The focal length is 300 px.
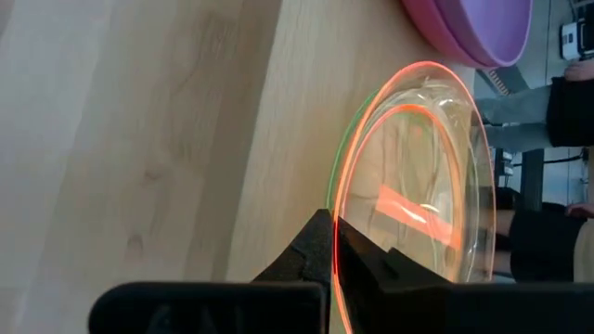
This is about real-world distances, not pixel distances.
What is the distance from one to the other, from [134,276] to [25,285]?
0.059 meters

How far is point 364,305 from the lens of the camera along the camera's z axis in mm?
69

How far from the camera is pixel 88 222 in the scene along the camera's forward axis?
7.91 inches

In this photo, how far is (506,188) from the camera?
2.015 m

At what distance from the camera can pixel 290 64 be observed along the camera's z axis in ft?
0.420

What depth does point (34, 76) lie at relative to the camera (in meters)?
0.184

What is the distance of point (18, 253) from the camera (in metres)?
0.179

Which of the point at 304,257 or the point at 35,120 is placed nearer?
the point at 304,257

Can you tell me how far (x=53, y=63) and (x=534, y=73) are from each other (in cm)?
453.2

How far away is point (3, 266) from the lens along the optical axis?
0.175 meters

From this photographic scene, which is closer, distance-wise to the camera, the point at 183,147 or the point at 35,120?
the point at 35,120

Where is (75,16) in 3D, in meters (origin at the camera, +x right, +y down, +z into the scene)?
(-0.148, -0.101, 0.197)

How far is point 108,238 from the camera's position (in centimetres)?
20.8

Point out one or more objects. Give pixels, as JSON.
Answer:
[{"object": "lime-green plate", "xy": [331, 176]}]

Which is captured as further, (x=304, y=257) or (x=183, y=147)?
(x=183, y=147)

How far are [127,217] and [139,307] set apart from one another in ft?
0.683

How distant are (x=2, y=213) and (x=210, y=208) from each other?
0.127 metres

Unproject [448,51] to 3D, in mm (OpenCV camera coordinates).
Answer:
(91, -72, 183)
